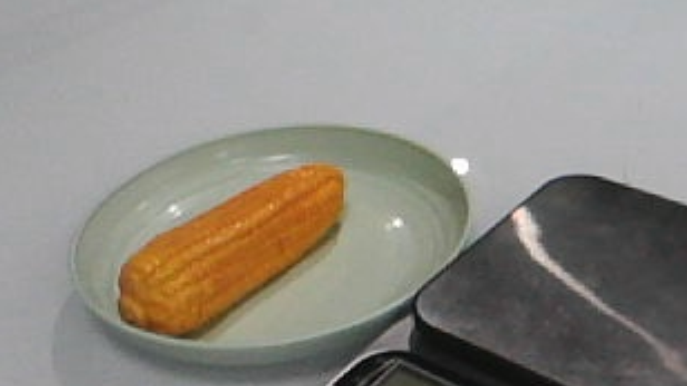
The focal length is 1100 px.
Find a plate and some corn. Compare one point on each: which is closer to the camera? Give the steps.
Plate: at (402, 224), depth ≈ 58.2 cm
Corn: at (199, 268), depth ≈ 49.8 cm
Compare the depths: 49.8 < 58.2
Closer: corn
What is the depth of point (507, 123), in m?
0.689
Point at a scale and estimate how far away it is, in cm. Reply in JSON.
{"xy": [563, 375], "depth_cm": 43.1}
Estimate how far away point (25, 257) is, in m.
0.583
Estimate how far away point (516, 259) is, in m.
0.496
